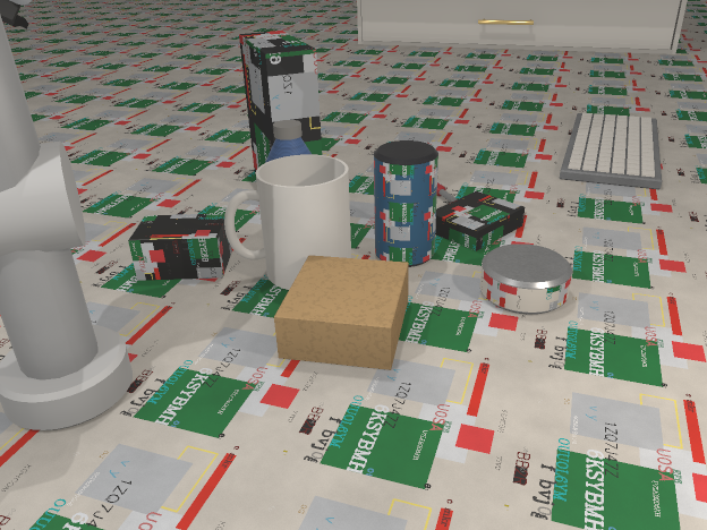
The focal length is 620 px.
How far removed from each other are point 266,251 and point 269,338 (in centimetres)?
10.9

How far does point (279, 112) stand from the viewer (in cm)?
75.6

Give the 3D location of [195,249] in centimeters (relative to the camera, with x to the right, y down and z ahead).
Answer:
(-16.3, -1.6, 64.6)

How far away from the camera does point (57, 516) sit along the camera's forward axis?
0.402 meters

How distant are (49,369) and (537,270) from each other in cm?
42.5

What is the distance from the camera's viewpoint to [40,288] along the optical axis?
0.435 metres

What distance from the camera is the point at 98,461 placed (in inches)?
17.42

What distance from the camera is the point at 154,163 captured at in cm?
98.5

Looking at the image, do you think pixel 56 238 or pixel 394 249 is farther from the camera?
pixel 394 249

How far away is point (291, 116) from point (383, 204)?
200 millimetres

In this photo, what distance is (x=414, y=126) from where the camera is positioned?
1117 millimetres

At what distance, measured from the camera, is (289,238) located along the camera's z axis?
0.607 metres

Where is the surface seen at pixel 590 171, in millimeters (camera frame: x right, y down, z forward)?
(328, -129, 862)

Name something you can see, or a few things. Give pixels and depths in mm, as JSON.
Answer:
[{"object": "keyboard", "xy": [613, 151], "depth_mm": 931}, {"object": "box", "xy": [280, 88], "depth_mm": 744}, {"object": "can", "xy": [405, 202], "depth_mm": 631}]

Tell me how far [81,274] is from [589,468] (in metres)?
0.539

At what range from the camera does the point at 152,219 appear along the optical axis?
0.683 metres

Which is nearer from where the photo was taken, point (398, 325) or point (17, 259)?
point (17, 259)

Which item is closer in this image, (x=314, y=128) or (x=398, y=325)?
(x=398, y=325)
